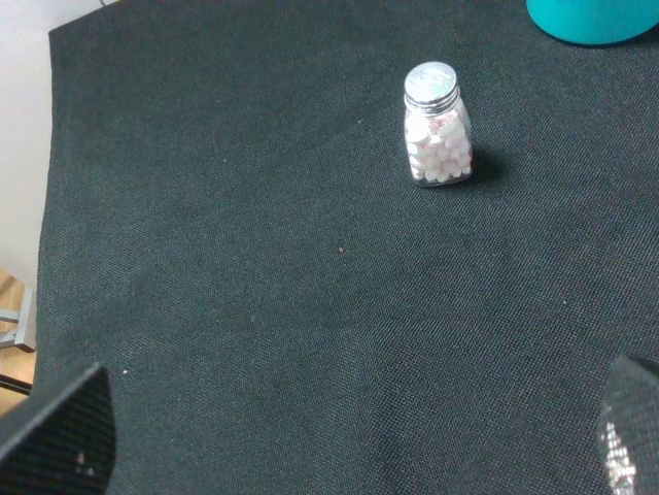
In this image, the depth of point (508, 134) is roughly 17.8 in.
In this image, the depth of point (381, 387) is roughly 14.8 in.
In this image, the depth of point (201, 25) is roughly 23.7 in.
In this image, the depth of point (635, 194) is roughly 15.9 in.
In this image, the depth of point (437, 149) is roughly 16.1 in.
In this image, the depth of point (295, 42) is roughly 22.0 in.
